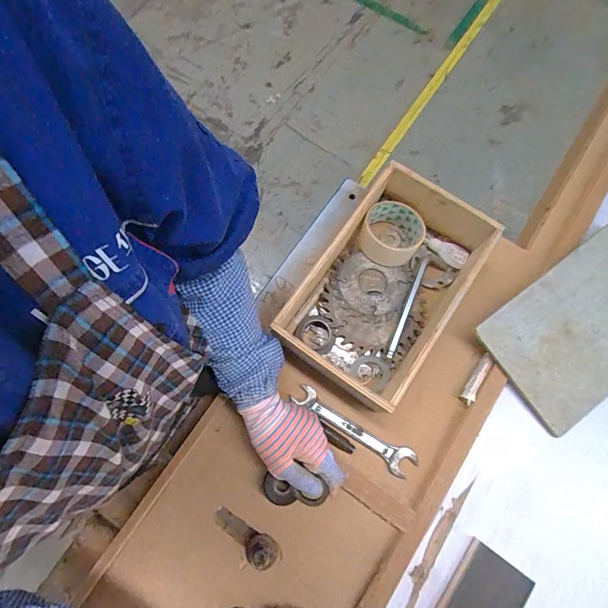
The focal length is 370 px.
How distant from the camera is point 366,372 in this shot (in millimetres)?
503

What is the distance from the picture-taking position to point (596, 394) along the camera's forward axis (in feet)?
1.563

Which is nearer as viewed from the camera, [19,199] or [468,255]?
[19,199]

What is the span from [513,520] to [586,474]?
0.358ft

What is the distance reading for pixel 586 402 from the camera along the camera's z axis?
0.475 m

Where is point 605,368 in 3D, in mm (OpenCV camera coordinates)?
(391, 83, 484)

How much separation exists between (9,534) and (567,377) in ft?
1.899

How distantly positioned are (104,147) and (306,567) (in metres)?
0.487

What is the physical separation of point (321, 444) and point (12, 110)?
1.257 feet

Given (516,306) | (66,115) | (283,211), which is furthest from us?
(283,211)

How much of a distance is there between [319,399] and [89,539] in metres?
0.339

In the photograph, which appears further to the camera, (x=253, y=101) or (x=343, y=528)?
(x=253, y=101)

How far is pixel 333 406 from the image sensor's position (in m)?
0.494

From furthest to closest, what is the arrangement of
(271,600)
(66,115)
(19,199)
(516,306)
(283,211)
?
(283,211) > (516,306) > (271,600) > (66,115) > (19,199)

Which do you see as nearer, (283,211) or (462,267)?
(462,267)

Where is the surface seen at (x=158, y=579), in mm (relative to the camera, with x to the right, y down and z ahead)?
(-173, 328, 445)

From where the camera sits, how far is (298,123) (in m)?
1.537

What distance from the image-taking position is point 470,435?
1.585ft

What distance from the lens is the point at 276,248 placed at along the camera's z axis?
133.4cm

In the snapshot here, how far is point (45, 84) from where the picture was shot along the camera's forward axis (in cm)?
18.8

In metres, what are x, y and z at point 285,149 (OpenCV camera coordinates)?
(-0.075, -0.629, 1.522)

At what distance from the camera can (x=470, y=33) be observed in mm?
1653

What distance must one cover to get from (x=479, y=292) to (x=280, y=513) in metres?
0.392
